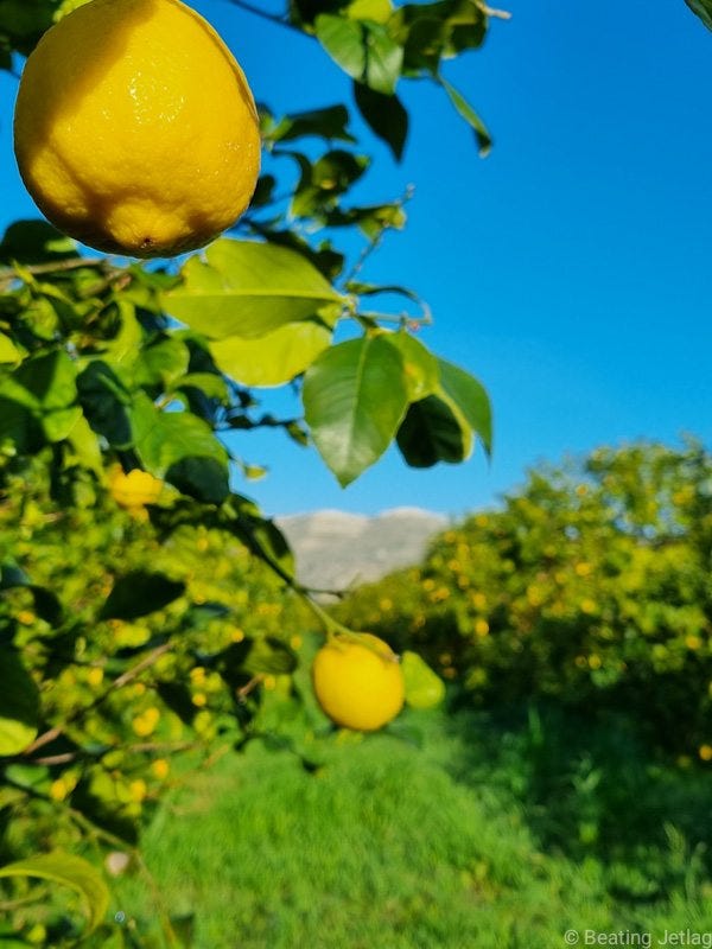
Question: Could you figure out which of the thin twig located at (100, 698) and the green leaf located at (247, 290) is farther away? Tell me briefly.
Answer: the thin twig

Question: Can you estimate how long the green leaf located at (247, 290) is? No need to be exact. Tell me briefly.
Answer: 89 mm end to end.

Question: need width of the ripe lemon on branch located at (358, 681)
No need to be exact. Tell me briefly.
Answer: My estimate is 63 mm.

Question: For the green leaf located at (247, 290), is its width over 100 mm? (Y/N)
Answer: N

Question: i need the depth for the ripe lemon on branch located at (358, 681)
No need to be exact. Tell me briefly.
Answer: 949 mm.

